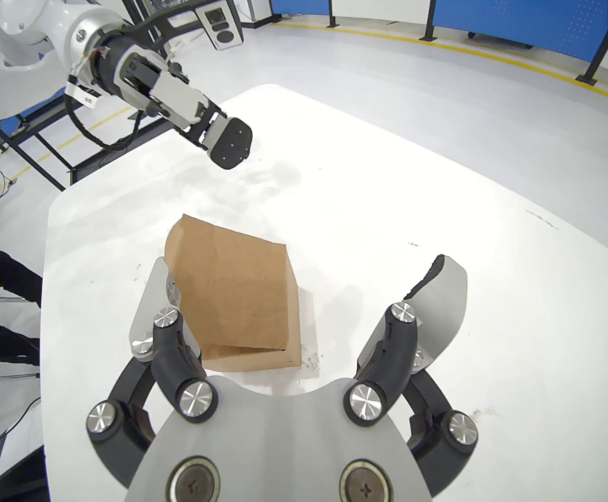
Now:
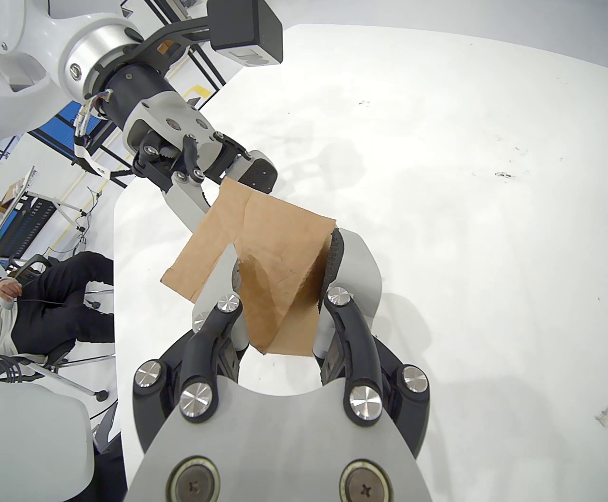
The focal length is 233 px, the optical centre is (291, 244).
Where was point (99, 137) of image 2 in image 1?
[36, 124]
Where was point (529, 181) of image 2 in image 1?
[432, 250]
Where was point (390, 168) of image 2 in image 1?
[341, 224]
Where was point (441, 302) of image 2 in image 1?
[371, 330]
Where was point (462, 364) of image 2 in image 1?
hidden
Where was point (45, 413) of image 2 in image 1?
out of view
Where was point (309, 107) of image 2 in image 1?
[281, 158]
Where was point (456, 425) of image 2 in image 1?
hidden
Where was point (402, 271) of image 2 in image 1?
[345, 305]
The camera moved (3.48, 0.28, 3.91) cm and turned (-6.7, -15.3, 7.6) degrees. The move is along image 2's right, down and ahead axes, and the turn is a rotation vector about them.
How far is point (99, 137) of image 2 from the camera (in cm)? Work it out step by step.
In image 1: (36, 124)
Lens distortion: too large to triangulate
Estimated depth: about 100.1 cm
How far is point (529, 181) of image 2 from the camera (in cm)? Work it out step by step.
In image 1: (432, 250)
Lens distortion: too large to triangulate
Estimated depth: about 15.2 cm
